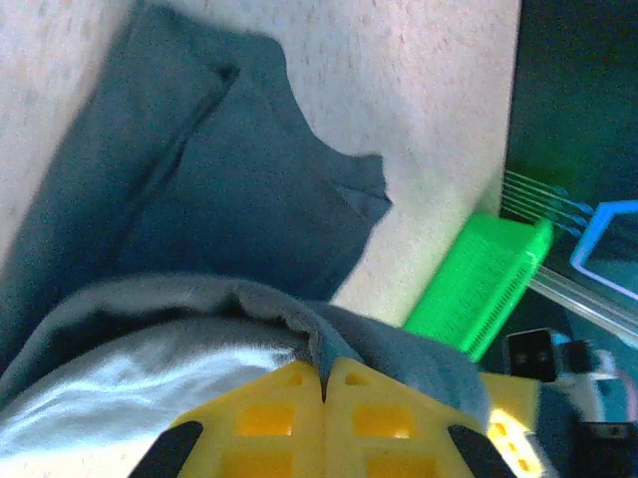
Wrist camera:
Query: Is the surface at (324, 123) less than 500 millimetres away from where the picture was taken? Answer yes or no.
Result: Yes
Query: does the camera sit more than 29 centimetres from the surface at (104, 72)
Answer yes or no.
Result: No
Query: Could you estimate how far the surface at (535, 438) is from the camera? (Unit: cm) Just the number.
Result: 22
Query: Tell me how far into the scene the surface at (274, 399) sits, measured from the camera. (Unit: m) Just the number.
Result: 0.07
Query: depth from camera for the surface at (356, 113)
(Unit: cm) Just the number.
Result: 27
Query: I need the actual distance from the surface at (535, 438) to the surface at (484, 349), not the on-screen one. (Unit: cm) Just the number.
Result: 59
